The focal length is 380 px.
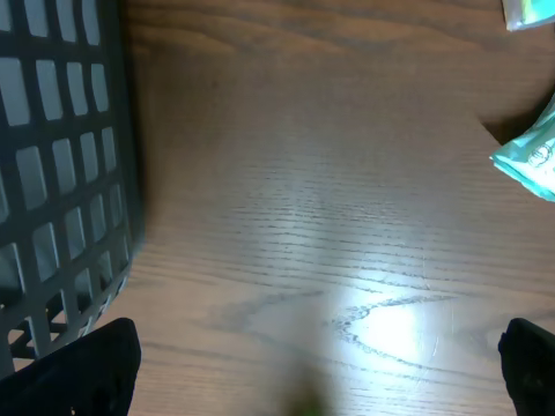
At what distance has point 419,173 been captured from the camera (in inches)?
10.19

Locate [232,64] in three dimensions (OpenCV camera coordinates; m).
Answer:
(-0.030, -0.098, 0.261)

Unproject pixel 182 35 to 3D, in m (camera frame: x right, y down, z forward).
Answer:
(-0.064, -0.117, 0.262)

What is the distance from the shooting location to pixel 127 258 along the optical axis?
0.276 metres

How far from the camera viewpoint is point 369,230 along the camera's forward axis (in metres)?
0.280

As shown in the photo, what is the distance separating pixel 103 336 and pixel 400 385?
0.302m

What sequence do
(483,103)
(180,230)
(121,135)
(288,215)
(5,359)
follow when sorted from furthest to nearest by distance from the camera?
(180,230) > (288,215) > (121,135) > (483,103) > (5,359)

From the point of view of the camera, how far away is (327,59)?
247 mm

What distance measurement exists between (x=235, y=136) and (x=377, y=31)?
0.120m

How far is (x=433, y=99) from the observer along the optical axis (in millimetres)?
242

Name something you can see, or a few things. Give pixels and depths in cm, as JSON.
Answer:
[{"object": "basket", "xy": [24, 173], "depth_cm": 17.1}]

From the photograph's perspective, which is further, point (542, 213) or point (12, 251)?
point (542, 213)

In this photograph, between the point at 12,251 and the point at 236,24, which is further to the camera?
the point at 236,24

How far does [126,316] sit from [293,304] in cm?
15.2

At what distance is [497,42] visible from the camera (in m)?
0.223

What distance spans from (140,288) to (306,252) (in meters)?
0.151

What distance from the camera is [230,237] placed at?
0.304m

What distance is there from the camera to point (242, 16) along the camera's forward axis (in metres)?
0.250
